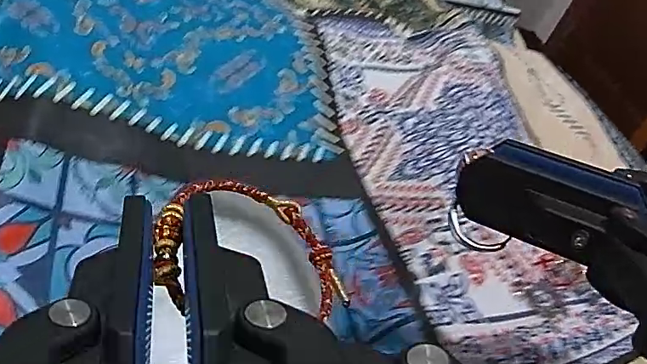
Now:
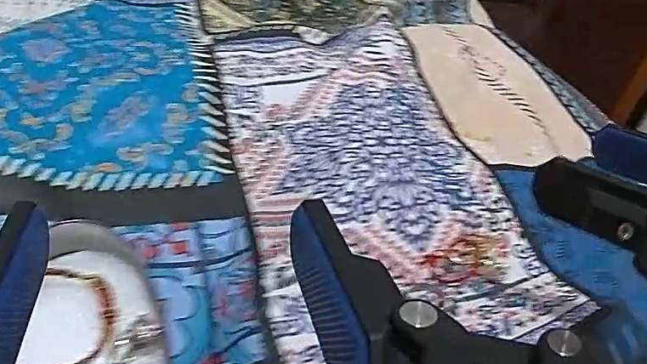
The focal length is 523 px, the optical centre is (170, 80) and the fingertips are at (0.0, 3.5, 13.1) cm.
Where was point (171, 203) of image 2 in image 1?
[288, 176]
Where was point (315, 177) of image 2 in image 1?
[439, 167]
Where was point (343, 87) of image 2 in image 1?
[448, 83]
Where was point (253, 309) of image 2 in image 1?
[404, 295]
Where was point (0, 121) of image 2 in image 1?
[100, 54]
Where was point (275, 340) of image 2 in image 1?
[435, 329]
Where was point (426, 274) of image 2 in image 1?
[539, 275]
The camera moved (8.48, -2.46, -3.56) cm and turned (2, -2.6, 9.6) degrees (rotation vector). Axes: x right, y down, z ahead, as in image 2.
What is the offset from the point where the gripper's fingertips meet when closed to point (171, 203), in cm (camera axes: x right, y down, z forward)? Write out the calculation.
Same point in image 1: (288, 176)
Lens distortion: small
Without the rotation = (288, 176) rotated by (-2, 2.6, -9.6) degrees = (330, 173)
Parallax in x = 330 - 171 = 159 px
Pixels from centre = 330 - 170 = 160 px
Depth = (focal length * move right - pixels from centre * move ahead) / parallax = (523 * 8.48 - 160 * (-3.56)) / 159 = (4435.04 - (-569.6)) / 159 = 5004.64 / 159 = 31.5 cm
Right of the camera ≈ 0.0 cm
Down from the camera ≈ 7.6 cm
From the fingertips = (right, down, depth) - fingertips = (0.0, 7.6, 31.5) - (0.0, 3.5, 13.1) = (0.0, 4.1, 18.4) cm
Would the fingertips close on that exact spot? no
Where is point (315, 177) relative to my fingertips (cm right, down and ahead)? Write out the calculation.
Same point in image 1: (439, 167)
Lens distortion: too large to triangulate
Depth ≈ 28.4 cm
Right of the camera ≈ 8.2 cm
Down from the camera ≈ 5.5 cm
From the fingertips = (right, down, depth) - fingertips = (8.2, 5.5, 28.4) - (0.0, 3.5, 13.1) = (8.2, 2.0, 15.3) cm
Would the fingertips close on that exact spot? no
